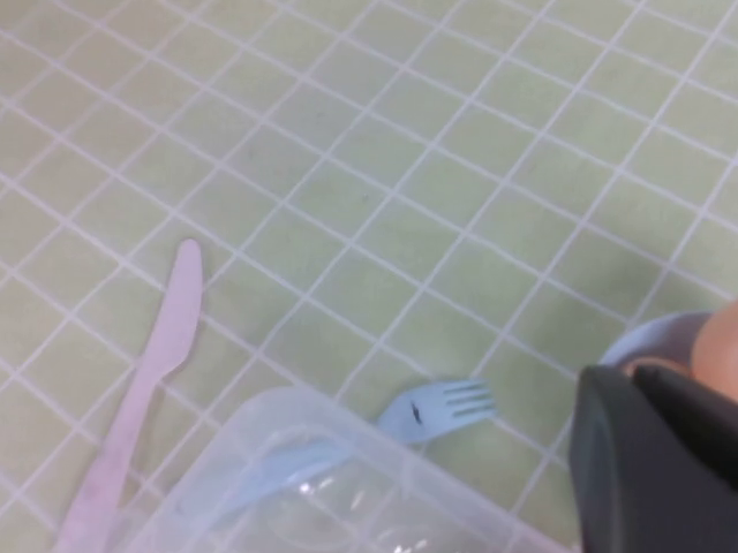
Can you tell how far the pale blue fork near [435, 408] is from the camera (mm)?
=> 320 millimeters
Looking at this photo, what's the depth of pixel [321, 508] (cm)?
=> 31 centimeters
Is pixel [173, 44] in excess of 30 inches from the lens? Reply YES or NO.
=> NO
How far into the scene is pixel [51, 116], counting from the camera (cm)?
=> 43 centimeters
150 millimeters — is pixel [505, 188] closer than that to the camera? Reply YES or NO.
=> NO
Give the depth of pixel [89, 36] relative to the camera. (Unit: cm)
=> 46 centimeters
